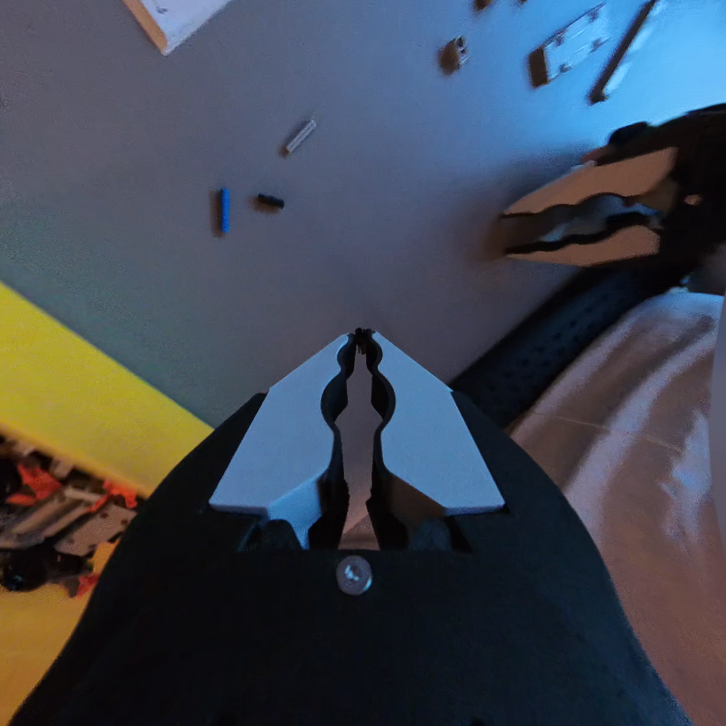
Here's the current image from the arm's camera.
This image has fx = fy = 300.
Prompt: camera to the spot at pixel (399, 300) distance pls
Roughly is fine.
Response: ~0.26 m

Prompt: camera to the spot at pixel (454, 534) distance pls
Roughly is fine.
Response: ~0.06 m

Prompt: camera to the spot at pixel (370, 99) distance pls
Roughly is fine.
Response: ~0.20 m

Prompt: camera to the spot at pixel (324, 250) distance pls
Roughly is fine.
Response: ~0.22 m

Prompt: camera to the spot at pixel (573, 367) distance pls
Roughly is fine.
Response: ~0.33 m

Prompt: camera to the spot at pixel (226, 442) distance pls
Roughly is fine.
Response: ~0.08 m

